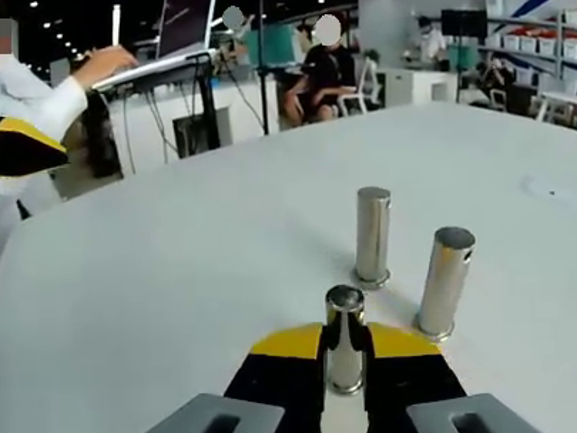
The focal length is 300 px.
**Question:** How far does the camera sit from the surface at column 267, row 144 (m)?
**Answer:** Roughly 0.503 meters.

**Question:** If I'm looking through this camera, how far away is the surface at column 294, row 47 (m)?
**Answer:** Roughly 1.579 meters.

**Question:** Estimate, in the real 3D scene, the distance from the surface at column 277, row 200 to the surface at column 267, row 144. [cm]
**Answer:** Roughly 21.9 centimeters.

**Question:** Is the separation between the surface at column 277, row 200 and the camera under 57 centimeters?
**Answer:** Yes.

